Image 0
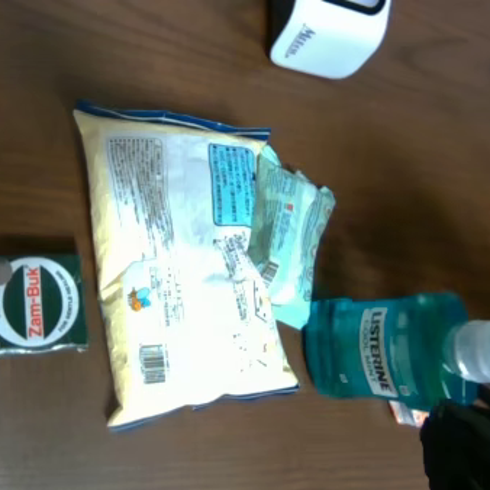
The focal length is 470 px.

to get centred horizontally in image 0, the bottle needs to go left.
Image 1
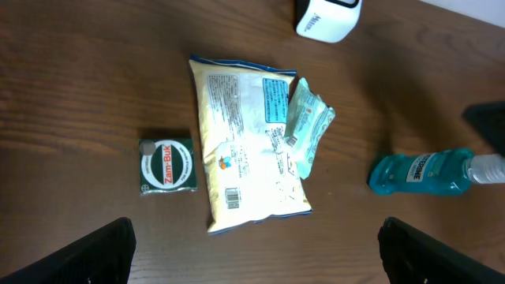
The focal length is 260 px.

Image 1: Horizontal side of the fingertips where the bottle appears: right
